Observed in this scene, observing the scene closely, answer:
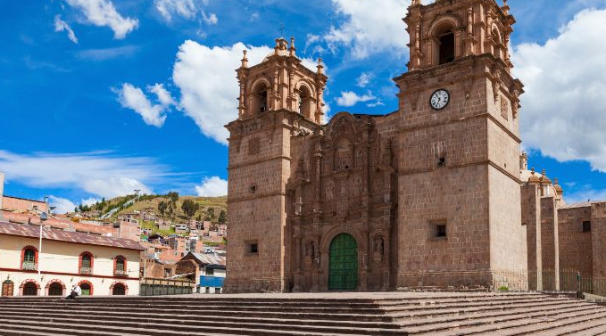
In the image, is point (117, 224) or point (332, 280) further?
point (117, 224)

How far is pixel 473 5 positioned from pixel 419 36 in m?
2.69

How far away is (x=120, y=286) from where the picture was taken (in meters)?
41.1

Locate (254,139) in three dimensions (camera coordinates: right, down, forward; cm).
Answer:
(-254, -151, 3200)

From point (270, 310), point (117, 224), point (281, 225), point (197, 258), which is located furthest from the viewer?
point (117, 224)

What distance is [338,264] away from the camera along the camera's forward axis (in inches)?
1099

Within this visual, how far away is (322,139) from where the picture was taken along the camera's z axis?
96.6ft

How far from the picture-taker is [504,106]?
25.7 m

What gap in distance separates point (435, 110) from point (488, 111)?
92.5 inches

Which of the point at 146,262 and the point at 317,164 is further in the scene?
the point at 146,262

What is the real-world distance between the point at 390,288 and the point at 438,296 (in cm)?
1040

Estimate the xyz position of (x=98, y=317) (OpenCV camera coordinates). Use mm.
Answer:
(-6021, 4425, 17977)

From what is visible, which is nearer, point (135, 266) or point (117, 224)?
point (135, 266)

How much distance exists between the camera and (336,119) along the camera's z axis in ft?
95.7

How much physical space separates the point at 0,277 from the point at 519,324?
2983 centimetres

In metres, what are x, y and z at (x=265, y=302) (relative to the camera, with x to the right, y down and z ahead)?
(-0.93, 3.37, 15.08)

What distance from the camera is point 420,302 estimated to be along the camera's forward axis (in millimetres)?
13716

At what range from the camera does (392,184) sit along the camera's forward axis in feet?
87.1

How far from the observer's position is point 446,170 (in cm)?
2431

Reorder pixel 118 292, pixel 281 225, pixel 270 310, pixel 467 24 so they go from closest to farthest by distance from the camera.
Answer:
1. pixel 270 310
2. pixel 467 24
3. pixel 281 225
4. pixel 118 292

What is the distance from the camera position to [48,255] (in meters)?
36.8

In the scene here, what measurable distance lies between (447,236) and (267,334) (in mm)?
12431

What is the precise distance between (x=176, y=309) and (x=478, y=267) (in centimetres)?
1171
